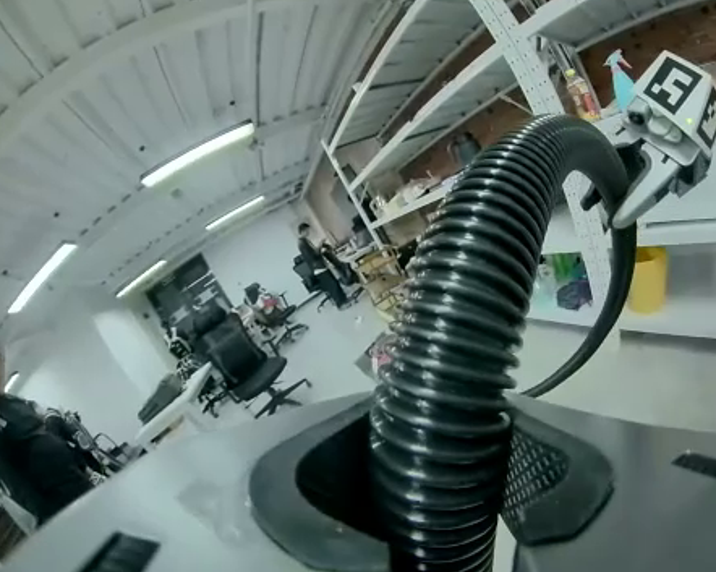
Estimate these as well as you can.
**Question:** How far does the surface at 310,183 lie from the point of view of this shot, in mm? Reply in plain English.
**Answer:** In camera coordinates, the surface at 310,183 has a depth of 5611 mm.

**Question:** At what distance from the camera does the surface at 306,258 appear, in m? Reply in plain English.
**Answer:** The camera sees the surface at 306,258 at a depth of 4.143 m.

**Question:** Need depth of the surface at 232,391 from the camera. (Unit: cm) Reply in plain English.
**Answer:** The z-distance from the camera to the surface at 232,391 is 214.2 cm.

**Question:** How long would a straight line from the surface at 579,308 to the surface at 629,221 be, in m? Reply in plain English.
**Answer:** The surface at 579,308 and the surface at 629,221 are 1.198 m apart.

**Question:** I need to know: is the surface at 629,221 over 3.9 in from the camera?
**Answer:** yes

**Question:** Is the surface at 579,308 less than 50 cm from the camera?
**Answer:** no

